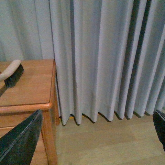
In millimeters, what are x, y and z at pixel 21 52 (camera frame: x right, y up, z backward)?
(-328, 159, -738)

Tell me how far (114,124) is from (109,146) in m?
0.203

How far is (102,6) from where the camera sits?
2.105 feet

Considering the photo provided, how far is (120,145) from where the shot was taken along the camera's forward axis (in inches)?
33.83

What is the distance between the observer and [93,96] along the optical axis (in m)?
0.915

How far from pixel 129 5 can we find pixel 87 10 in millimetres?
200

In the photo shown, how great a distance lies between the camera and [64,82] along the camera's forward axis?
842mm

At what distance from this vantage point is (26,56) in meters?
0.780

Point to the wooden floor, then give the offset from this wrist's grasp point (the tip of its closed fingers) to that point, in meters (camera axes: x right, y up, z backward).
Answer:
[106, 144], offset (0.143, -0.376, -0.764)

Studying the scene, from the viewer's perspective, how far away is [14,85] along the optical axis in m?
0.539

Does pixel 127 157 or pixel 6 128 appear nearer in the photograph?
pixel 6 128

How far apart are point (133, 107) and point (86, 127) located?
0.383m

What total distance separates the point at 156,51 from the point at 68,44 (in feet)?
1.703

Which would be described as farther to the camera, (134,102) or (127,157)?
(134,102)

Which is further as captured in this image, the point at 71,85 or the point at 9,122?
the point at 71,85

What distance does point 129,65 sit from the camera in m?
0.828

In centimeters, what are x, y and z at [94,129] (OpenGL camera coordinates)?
(8.8, -33.8, -97.8)

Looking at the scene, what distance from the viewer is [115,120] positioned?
104.8 cm
